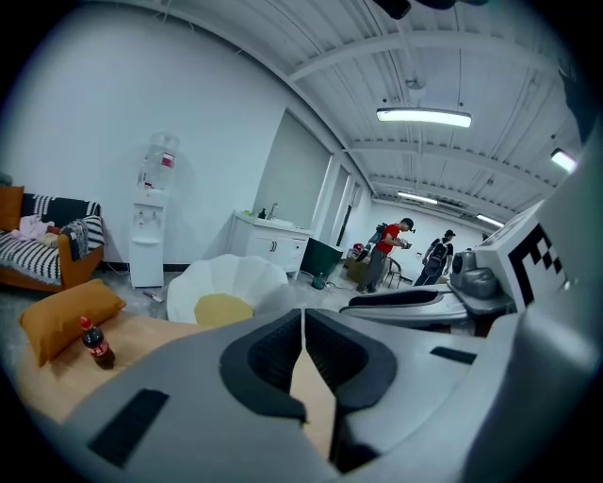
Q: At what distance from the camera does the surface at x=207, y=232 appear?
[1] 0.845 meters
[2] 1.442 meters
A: 2
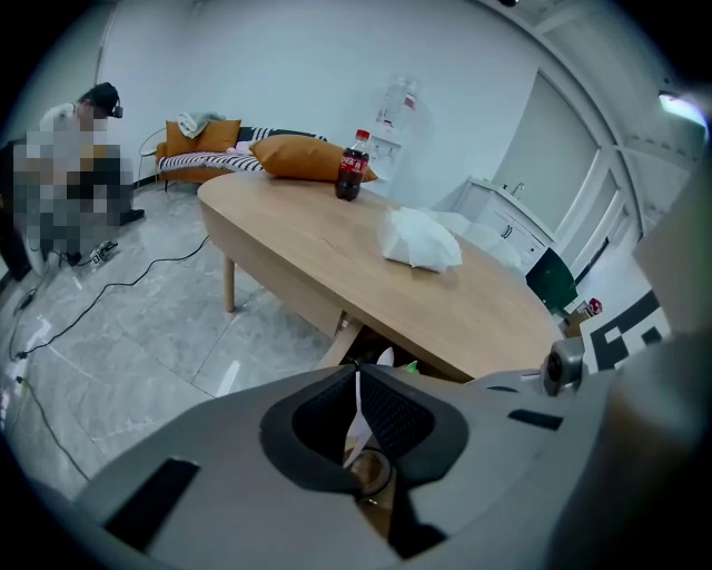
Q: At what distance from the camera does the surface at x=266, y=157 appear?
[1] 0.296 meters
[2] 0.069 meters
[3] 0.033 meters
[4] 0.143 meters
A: 1
